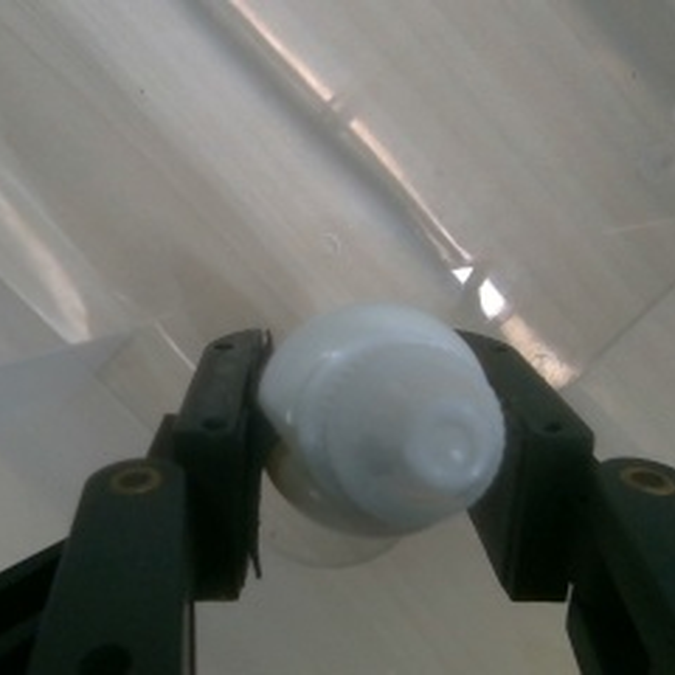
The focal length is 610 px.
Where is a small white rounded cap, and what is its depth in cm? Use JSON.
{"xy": [378, 400], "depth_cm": 6.8}
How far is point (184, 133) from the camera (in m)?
0.16
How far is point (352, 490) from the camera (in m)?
0.07
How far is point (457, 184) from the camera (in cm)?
16.0
